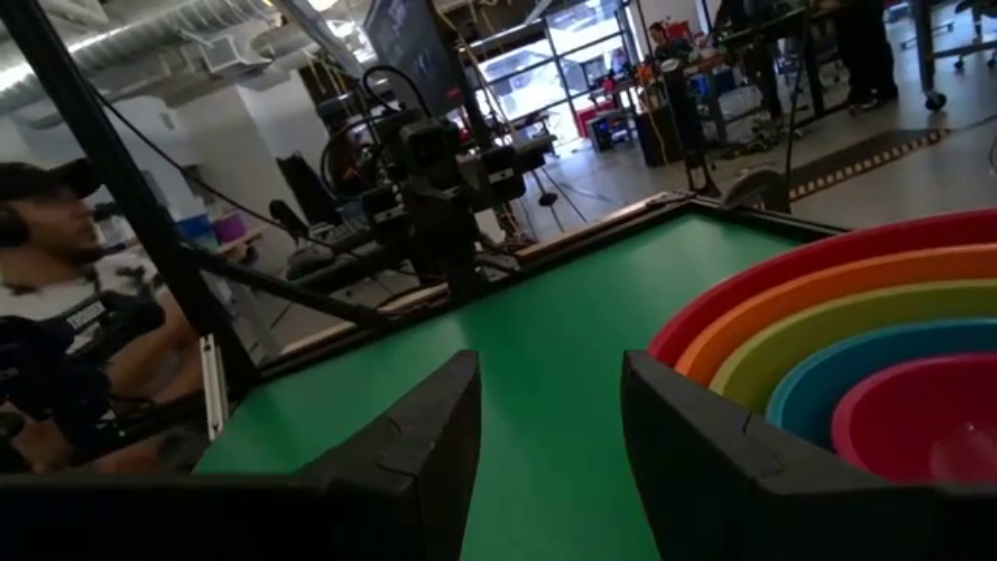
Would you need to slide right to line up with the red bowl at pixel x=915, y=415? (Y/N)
Y
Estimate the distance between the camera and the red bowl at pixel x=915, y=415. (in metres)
0.23 m
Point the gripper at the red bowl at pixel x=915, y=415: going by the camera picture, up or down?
down
